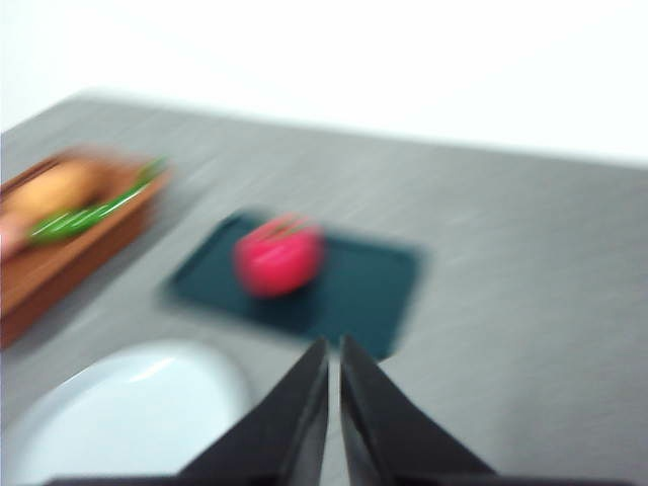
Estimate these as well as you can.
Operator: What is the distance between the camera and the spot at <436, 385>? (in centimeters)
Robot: 40.7
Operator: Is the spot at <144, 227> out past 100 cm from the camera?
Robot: no
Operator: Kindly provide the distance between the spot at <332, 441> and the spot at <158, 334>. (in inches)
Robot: 8.3
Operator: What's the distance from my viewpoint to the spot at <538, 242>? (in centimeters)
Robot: 54.5
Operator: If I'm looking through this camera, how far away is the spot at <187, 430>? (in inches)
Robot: 15.0
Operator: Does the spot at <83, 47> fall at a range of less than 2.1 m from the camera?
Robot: yes
